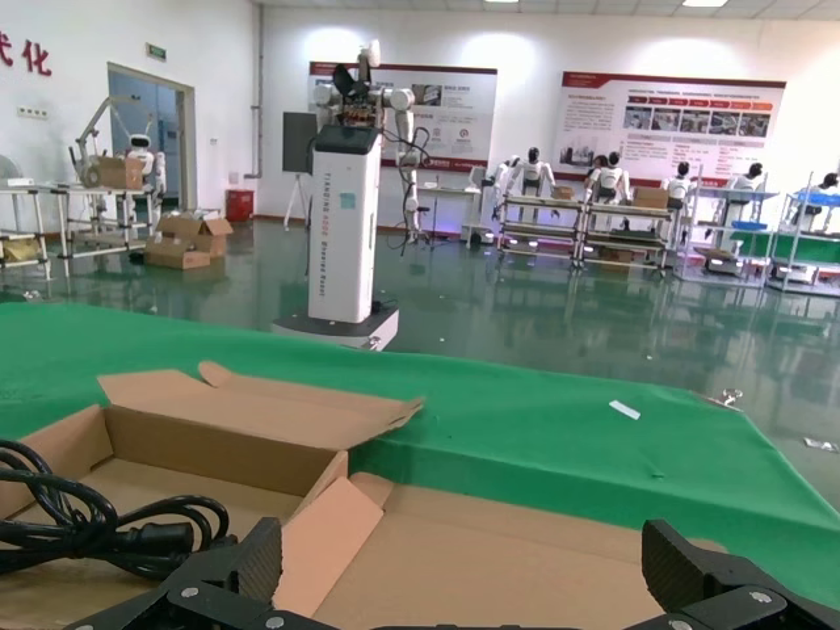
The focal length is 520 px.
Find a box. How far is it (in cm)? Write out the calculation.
Pixel: (649, 197)
Endpoints: (635, 196), (667, 199)
Apparent size = √((667 - 635)² + (199 - 196)²) = 32 px
True size ≈ 35.0 cm
Depth = focal length · true size / apparent size = 520 · 35.0 / 32 = 568.8 cm
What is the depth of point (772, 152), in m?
5.83
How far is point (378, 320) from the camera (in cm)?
275.8
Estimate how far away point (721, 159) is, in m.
5.95
